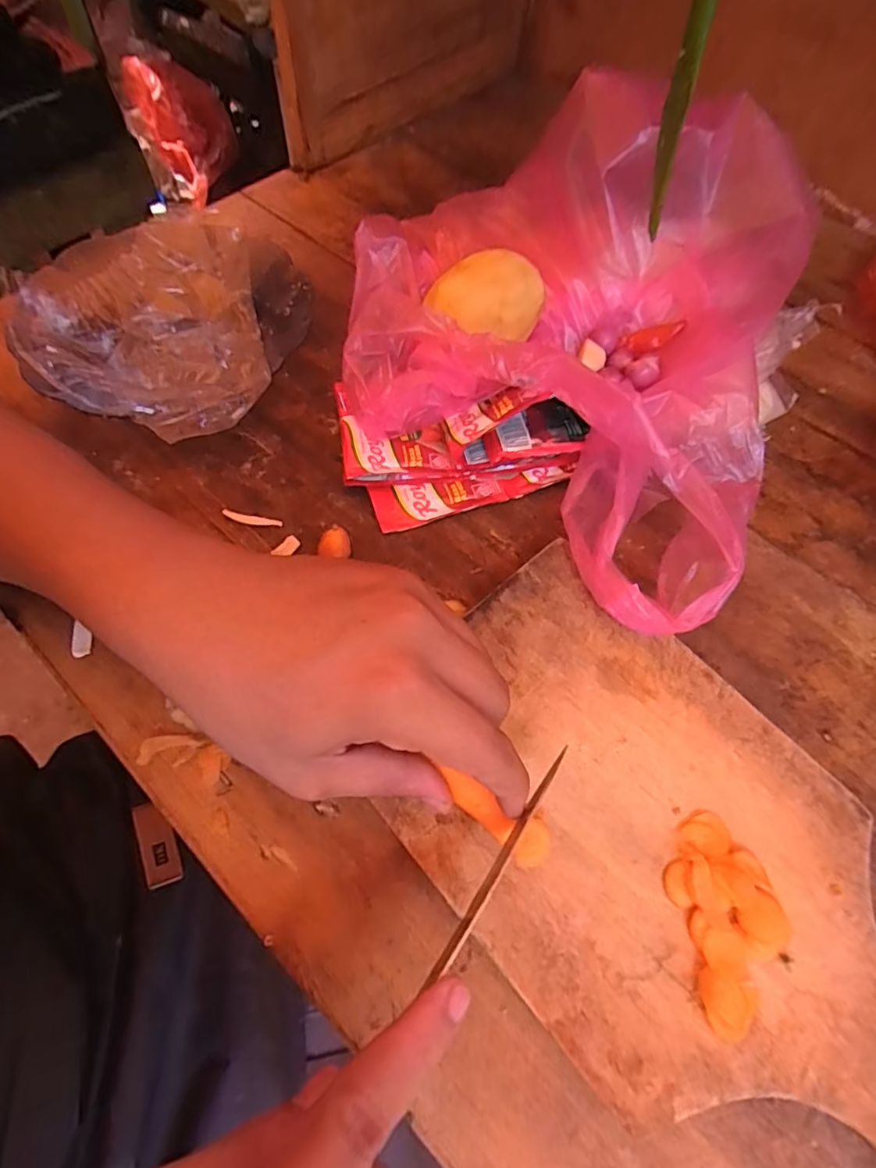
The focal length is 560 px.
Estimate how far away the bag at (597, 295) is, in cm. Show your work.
Endpoints: (624, 72), (624, 626)
Real size ≈ 32.7 cm
Apparent size = 626 - 72 = 554 px
Depth = focal length · real size / apparent size = 560 · 32.7 / 554 = 33.1 cm
